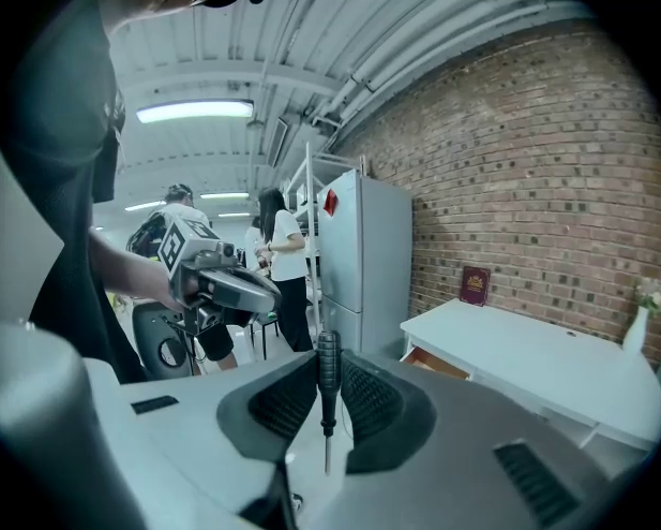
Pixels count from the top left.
**how far away is the dark screwdriver at <328, 393> from the spot at pixel <291, 305>
No need to be exact. Tell me briefly.**
Somewhere around 977 mm.

**how far away is the spot at pixel <465, 365> from the spot at pixel <320, 193>
No need to be exact. Tell me briefly.**
Somewhere around 1269 mm.

**how far away is the spot at pixel <396, 156> from the spot at pixel <351, 237>
No need to be exact. Tell me briefly.**
Somewhere around 923 mm.

